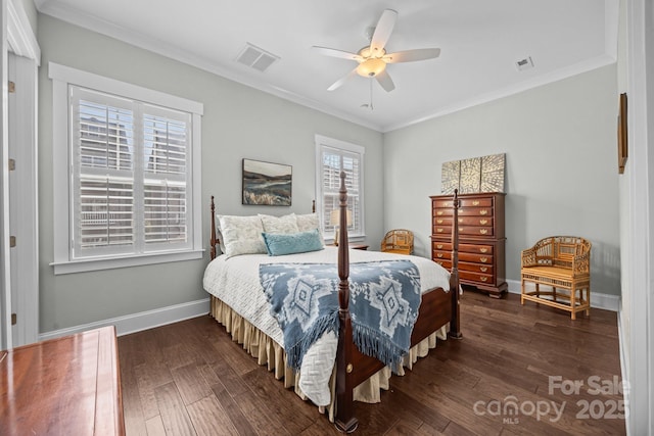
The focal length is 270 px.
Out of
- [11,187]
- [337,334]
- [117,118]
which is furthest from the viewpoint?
[117,118]

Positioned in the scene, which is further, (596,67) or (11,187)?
(596,67)

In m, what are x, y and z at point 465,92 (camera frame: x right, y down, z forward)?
(2.08, -1.88, 3.98)

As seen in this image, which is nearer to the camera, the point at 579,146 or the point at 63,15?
the point at 63,15

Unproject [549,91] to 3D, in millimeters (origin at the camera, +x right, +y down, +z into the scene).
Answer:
(2962, -1688, 3539)

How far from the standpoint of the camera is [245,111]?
3543 millimetres

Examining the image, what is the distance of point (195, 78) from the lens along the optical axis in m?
3.13

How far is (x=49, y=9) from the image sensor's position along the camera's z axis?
7.51 feet

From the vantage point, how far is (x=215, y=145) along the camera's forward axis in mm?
3268

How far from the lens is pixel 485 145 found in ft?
13.6

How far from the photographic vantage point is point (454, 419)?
1.52m

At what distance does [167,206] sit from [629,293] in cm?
362

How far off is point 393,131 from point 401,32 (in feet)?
9.33

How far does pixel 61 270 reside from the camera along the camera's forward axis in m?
2.34

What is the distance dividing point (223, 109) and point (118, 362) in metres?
3.12

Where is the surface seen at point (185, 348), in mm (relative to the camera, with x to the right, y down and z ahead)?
(-1256, 1161, 2357)

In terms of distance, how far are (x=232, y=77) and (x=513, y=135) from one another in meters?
4.00

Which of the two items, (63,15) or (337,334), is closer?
(337,334)

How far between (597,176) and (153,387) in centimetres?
498

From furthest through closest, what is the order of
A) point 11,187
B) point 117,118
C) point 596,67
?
point 596,67, point 117,118, point 11,187

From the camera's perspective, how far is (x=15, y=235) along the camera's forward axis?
80.7 inches

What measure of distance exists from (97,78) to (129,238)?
155 centimetres

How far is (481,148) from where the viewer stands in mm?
4191
